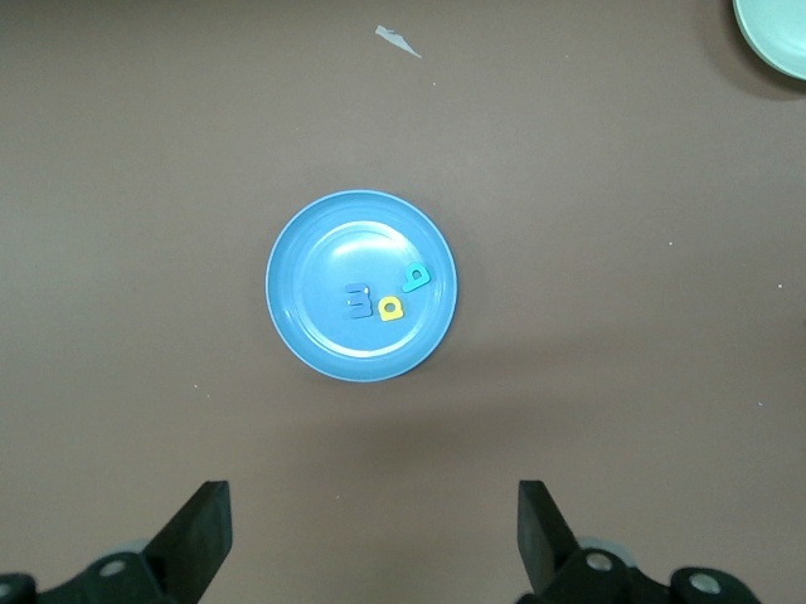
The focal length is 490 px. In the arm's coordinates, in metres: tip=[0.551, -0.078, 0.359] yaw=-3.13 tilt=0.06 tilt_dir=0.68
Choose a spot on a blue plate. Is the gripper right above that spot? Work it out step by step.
Blue plate: pixel (362, 269)
Going straight down, the gripper lands at: (414, 323)
Offset right in the image ≈ -0.054 m
Offset up in the image ≈ 0.057 m
Image right, in the arm's axes = (cos(yaw), sin(yaw)) = (cos(-3.13), sin(-3.13)) = (-1.000, -0.012)
Image up, in the arm's axes = (-sin(yaw), cos(yaw)) = (0.012, -1.000)
Move = offset right × image right + offset up × image up = -0.054 × (-1.000, -0.012) + 0.057 × (0.012, -1.000) = (0.055, -0.056) m
Goal = tip + move = (0.551, -0.078) + (0.055, -0.056) = (0.606, -0.134) m
Length of the move = √(0.055² + (-0.056)²) = 0.078 m
Lined up (within 0.02 m)? 0.078 ≥ 0.02, so no
